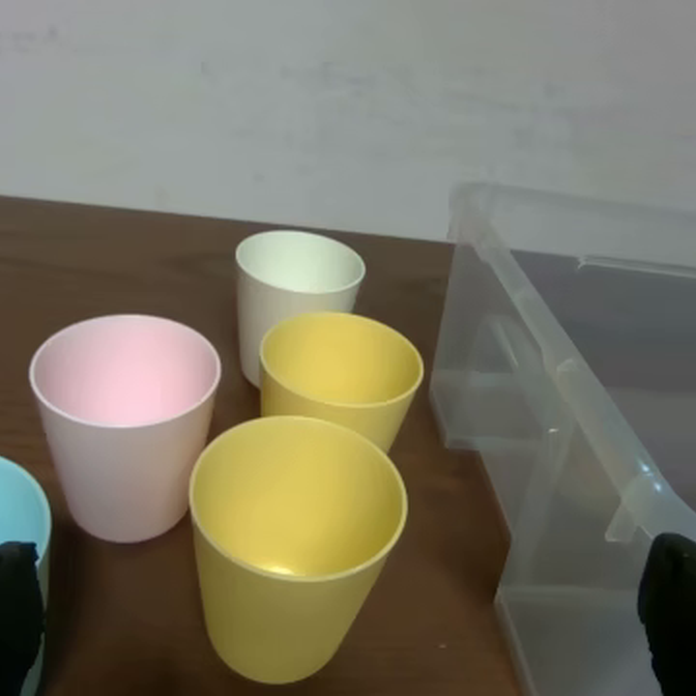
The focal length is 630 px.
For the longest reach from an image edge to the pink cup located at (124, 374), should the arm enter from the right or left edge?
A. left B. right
B
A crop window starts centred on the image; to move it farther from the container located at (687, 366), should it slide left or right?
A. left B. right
A
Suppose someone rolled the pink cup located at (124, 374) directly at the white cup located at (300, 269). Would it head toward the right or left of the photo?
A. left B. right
B
